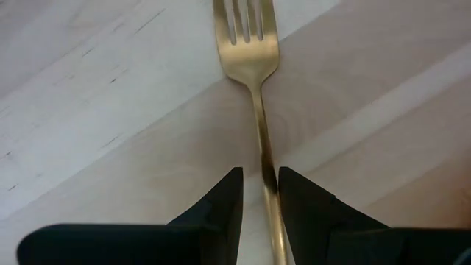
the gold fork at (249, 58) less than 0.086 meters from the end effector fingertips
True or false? true
